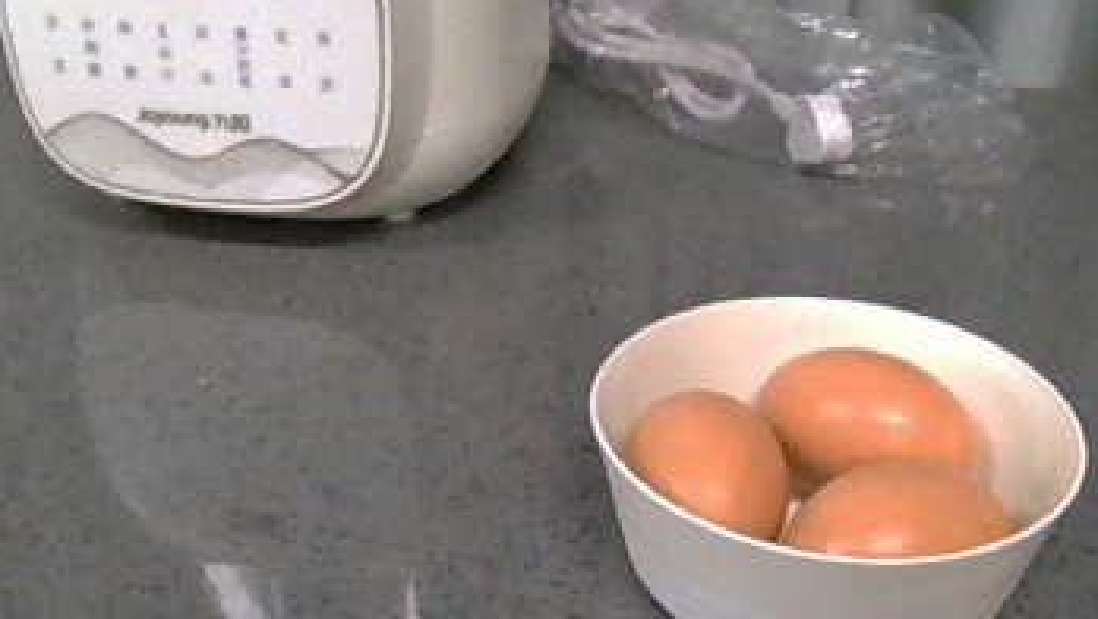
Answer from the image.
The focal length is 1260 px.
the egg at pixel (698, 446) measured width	4.1 cm
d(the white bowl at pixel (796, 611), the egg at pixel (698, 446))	4.8 cm
